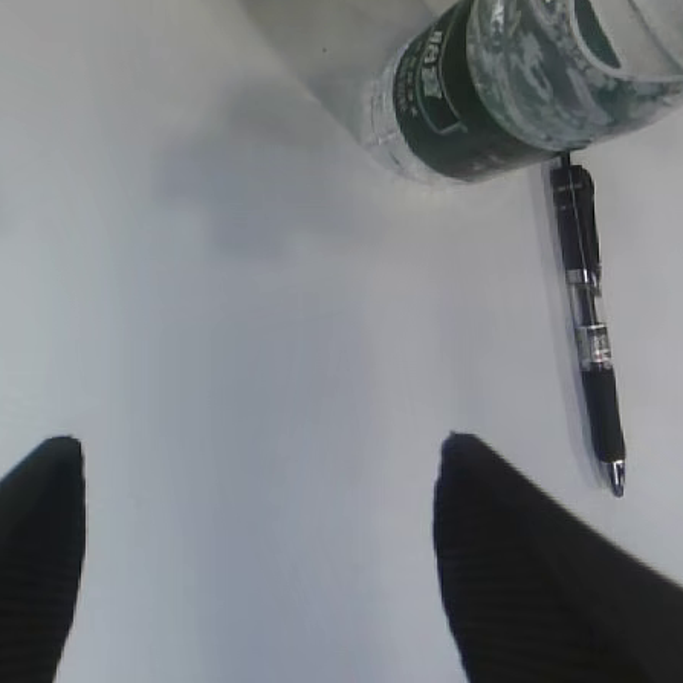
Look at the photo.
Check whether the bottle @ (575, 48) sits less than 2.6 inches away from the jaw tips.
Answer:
Nope
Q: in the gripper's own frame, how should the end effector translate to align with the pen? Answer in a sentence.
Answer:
The end effector points straight at the pen after shifting 5.1 inches right and 0.1 inches up.
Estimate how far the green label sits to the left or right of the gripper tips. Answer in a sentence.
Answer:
Seen from the wrist camera, the green label is offset from the fingertips by 2.4 inches right.
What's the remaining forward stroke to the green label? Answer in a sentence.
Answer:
To be level with the green label, the gripper must still advance 5.7 inches.
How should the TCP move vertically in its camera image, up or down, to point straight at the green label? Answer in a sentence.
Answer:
In the camera picture, the jaws need to travel toward the green label by going up.
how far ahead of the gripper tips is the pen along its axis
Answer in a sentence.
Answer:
The axial distance from the jaws to the pen is 8.0 inches.
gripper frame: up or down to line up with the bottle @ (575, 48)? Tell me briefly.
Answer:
It's up in the gripper's frame.
